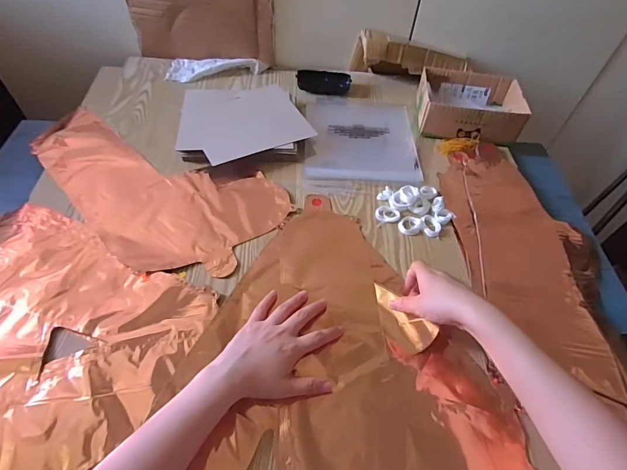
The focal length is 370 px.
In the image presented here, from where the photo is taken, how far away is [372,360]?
0.45 m

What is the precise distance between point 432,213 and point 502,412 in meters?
0.29

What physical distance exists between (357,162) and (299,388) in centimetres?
40.2

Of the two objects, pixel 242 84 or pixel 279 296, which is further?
pixel 242 84

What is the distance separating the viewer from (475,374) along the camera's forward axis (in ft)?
1.49

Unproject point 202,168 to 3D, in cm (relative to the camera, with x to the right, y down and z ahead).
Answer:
(-18.7, -11.3, 63.7)

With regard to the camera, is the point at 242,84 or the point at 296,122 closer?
the point at 296,122

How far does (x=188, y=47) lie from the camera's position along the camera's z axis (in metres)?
0.81

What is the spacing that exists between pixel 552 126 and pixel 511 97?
33.0cm

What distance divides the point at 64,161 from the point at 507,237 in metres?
0.72

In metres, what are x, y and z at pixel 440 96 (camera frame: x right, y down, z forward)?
(0.259, -0.281, 0.757)

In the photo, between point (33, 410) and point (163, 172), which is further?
point (163, 172)

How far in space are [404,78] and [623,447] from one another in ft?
2.42

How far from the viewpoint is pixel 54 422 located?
392 millimetres

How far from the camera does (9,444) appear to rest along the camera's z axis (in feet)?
1.24

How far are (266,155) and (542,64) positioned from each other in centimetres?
73.0

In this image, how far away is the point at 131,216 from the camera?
0.56m

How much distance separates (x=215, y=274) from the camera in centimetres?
51.0

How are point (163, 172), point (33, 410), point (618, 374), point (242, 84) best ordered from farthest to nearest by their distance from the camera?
point (242, 84) > point (163, 172) > point (618, 374) > point (33, 410)

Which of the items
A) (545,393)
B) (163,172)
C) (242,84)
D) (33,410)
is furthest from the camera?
(242,84)

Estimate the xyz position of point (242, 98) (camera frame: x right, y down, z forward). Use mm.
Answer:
(-133, -257, 704)

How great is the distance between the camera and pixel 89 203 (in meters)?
0.57

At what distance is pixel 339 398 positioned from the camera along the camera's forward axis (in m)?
0.42
